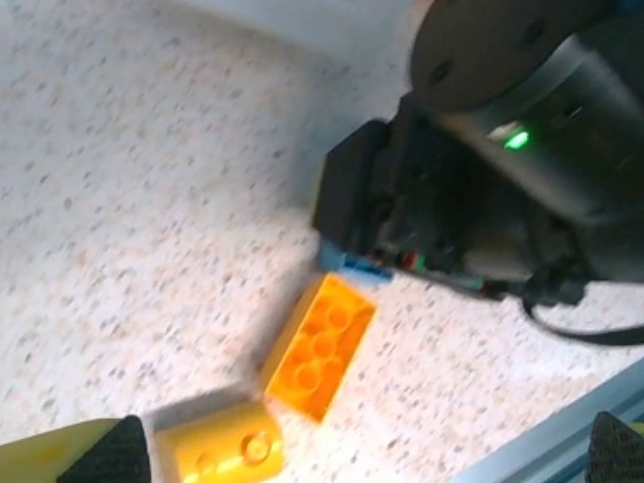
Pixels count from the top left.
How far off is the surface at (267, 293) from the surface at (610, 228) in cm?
Roughly 17.5 cm
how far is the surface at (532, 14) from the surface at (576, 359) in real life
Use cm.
Roughly 31.6 cm
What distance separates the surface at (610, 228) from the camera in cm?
Roughly 19.1 cm
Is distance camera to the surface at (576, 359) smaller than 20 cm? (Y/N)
N
